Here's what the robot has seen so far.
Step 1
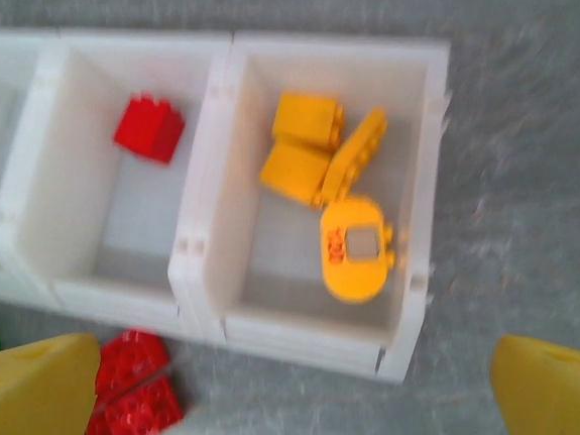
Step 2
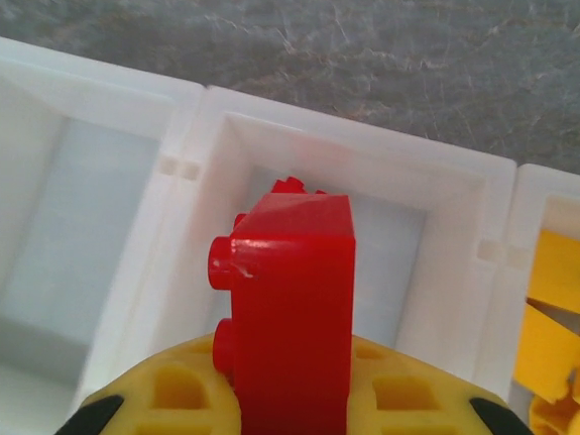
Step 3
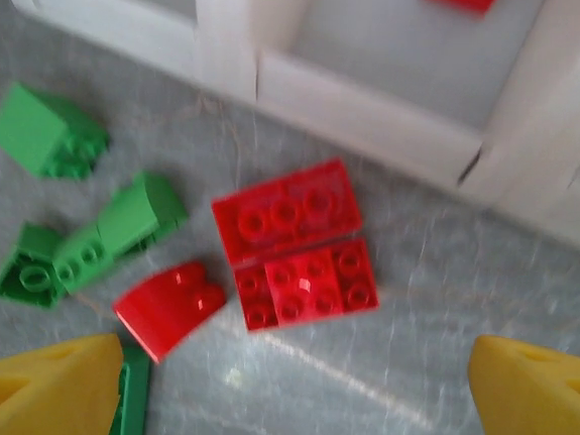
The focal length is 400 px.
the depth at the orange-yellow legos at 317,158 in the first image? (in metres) about 0.251 meters
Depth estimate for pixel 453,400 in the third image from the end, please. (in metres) about 0.243 meters
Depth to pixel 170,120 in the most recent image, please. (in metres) about 0.211 meters
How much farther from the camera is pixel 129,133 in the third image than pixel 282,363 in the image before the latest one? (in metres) 0.155 meters
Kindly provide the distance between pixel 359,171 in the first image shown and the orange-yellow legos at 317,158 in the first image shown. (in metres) about 0.028 meters
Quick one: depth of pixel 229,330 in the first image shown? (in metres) about 0.236 meters
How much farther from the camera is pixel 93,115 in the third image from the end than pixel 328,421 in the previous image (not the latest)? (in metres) 0.211 meters
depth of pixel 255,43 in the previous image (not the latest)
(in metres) about 0.239 meters
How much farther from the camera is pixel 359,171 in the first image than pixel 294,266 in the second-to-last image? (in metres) 0.194 meters
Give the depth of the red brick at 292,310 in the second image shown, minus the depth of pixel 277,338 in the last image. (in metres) -0.146 meters
